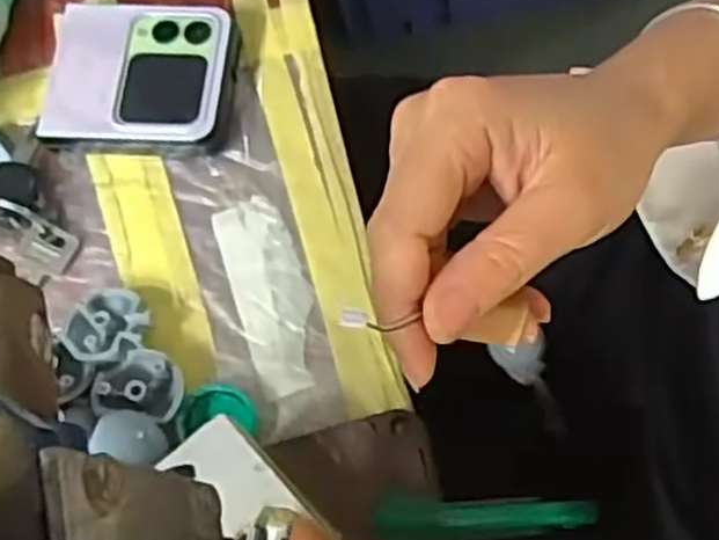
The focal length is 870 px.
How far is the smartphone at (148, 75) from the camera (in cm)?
43.1
